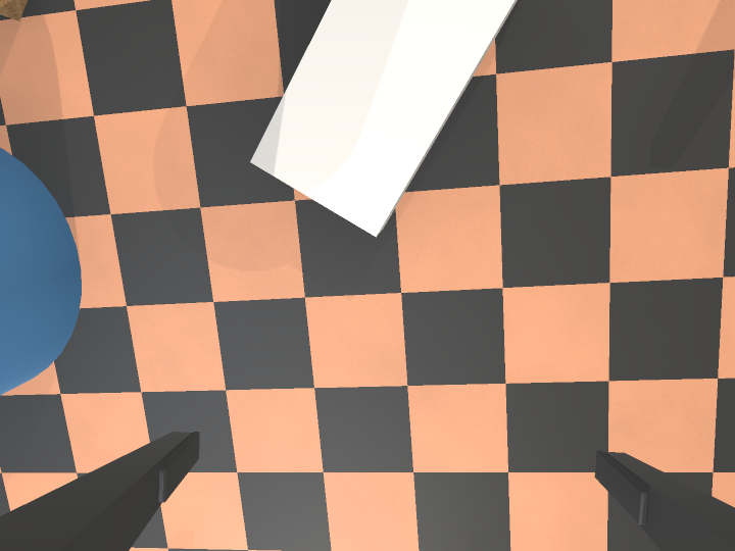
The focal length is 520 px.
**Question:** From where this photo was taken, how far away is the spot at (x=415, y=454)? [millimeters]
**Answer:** Roughly 206 mm from the viewpoint.

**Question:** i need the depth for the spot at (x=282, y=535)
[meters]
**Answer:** Somewhere near 0.221 m.

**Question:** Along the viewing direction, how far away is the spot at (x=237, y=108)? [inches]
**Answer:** Around 7.4 in.

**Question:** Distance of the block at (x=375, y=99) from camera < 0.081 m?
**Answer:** no

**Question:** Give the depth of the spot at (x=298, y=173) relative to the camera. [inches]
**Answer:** Approximately 6.5 in.

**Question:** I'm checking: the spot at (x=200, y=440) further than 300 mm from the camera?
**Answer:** no

